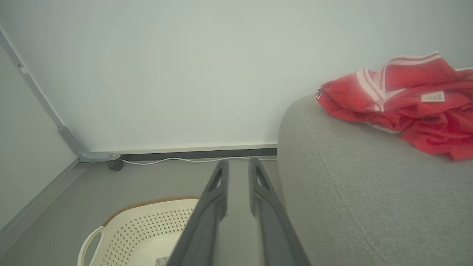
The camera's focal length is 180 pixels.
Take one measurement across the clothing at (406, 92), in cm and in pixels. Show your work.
Real span ~ 12.3 cm
Opposite edges: (392, 131), (420, 56)
Span in the image = sqrt((420 - 392)**2 + (131 - 56)**2) = 80 px
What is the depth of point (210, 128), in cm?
81.0
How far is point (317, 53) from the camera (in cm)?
60.2
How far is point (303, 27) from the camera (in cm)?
56.0
